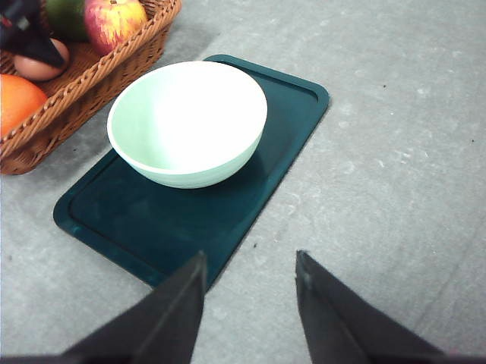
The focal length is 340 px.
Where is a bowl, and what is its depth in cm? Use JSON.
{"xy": [186, 124], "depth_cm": 33.9}
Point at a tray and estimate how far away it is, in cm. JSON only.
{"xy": [147, 225], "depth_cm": 29.6}
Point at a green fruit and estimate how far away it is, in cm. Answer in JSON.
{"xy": [64, 13], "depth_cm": 39.6}
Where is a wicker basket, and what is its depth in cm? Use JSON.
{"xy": [93, 79], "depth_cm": 32.7}
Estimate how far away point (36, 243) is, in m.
0.295
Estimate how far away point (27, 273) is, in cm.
28.0
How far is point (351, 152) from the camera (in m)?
0.336
